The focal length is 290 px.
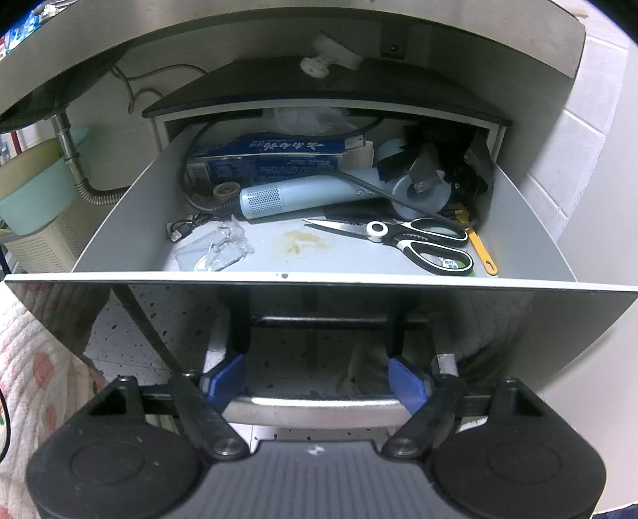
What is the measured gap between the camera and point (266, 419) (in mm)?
132

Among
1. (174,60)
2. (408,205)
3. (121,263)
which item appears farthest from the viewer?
(174,60)

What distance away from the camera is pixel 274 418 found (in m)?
0.132

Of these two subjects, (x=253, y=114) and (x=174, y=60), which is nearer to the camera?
(x=253, y=114)

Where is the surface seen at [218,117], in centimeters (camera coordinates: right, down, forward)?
(-13.6, -24.0, 34.9)

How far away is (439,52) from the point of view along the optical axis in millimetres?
443

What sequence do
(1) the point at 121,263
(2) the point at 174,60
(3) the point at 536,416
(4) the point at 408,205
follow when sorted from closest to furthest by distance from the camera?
(3) the point at 536,416 < (1) the point at 121,263 < (4) the point at 408,205 < (2) the point at 174,60

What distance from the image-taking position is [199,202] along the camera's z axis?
0.354m

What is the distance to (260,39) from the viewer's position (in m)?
0.473

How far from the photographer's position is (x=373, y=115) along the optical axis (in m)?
0.335

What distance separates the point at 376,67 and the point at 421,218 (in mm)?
326

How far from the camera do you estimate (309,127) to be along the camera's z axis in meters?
0.335

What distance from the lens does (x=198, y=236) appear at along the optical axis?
0.340m

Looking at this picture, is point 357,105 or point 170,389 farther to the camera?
point 357,105

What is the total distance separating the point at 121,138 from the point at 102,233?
1.882 ft

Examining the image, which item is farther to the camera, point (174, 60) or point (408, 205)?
point (174, 60)

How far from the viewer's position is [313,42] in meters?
0.352

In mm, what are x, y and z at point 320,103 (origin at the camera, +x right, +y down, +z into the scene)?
(4, -212, 291)

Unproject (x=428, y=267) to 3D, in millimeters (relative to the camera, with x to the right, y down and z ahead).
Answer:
(120, -24, 303)

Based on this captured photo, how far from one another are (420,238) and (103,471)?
0.347 m

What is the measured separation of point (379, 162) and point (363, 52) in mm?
411

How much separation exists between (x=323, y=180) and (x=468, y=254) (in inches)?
7.53

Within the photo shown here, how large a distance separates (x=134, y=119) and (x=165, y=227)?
47.3 cm
